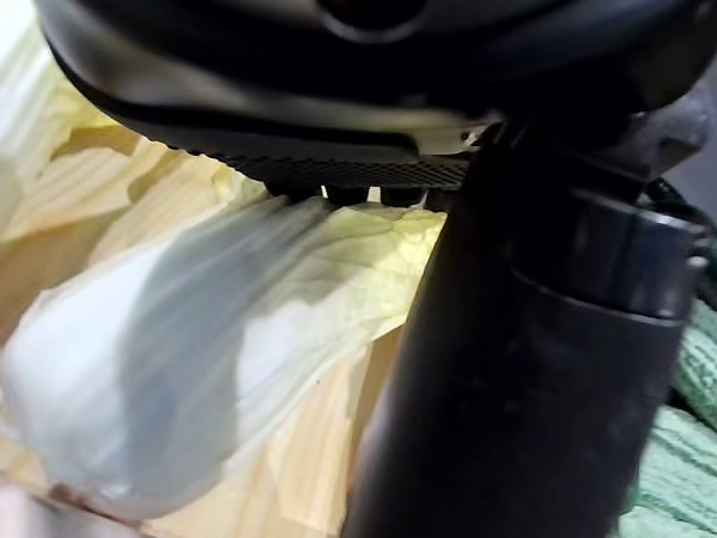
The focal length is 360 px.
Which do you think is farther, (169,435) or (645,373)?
(169,435)

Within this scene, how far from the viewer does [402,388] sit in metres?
0.06

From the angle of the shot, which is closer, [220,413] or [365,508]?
[365,508]

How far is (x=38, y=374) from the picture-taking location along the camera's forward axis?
0.276 ft

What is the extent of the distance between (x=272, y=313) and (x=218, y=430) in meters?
0.04

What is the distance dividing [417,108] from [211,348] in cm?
8.3

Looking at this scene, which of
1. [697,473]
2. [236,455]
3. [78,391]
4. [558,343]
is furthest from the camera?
[697,473]

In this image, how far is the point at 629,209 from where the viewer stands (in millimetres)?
42

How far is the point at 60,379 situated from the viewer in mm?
85

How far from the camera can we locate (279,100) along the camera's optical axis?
4.8 cm

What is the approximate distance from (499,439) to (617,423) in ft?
0.05

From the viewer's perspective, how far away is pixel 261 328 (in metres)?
0.11

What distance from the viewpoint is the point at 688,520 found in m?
0.23

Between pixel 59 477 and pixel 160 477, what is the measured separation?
23mm

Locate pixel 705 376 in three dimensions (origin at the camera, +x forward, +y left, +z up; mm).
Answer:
(280, -282, -87)

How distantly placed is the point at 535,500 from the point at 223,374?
0.273 ft

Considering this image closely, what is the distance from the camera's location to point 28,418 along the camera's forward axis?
86mm

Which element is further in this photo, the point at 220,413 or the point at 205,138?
the point at 220,413

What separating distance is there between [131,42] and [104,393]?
81 millimetres

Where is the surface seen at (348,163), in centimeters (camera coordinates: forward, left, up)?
(6.8, 0.2, 2.0)

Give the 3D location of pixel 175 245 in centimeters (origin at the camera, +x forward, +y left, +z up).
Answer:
(10.1, 5.0, 0.6)

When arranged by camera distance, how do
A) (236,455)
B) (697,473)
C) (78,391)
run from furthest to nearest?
(697,473) → (236,455) → (78,391)

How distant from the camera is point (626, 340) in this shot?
0.04m
